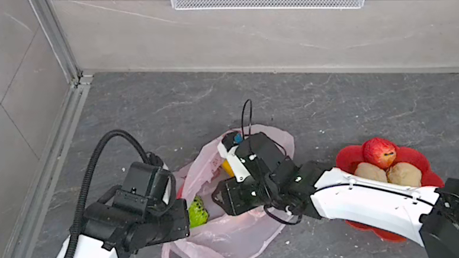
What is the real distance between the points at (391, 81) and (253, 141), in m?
0.641
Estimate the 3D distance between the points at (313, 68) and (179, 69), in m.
0.390
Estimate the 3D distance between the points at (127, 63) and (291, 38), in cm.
47.7
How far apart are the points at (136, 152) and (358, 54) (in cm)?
73.9
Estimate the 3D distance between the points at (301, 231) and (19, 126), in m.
0.688
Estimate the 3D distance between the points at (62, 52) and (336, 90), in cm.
76.0
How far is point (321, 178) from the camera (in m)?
0.649
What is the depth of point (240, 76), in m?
1.224
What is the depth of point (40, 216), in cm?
97.7
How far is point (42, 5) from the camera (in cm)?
105.9
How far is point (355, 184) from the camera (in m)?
0.605
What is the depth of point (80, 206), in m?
0.554
